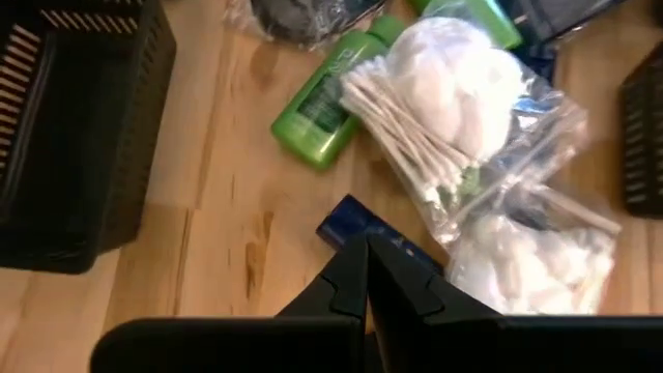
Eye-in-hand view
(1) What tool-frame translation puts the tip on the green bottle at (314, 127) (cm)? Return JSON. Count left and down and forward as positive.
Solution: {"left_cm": 2.4, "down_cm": -2.1, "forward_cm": 8.8}
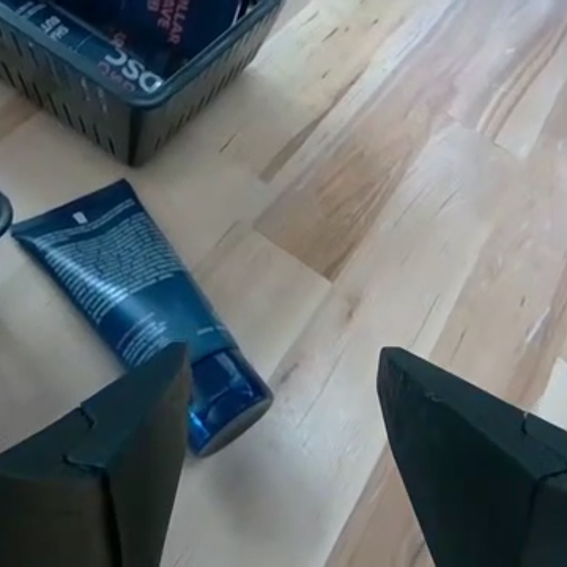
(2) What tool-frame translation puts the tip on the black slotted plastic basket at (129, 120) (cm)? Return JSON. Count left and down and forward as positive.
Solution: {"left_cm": 4.5, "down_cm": -5.0, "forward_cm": 7.1}
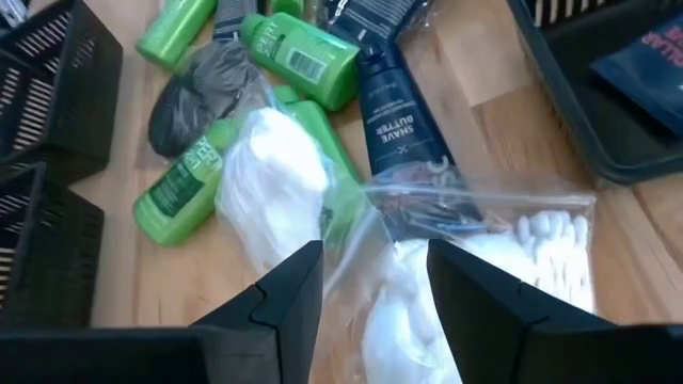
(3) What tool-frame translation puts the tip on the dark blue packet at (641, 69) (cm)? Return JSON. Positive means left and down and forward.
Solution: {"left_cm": -11.4, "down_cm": -5.3, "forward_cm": 5.9}
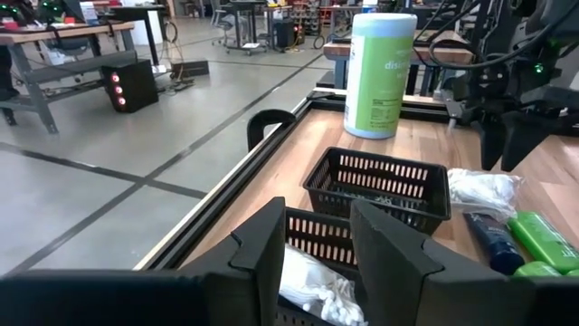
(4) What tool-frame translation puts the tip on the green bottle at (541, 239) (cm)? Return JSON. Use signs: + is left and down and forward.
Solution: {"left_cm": -25.2, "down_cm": 12.1, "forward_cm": 16.5}
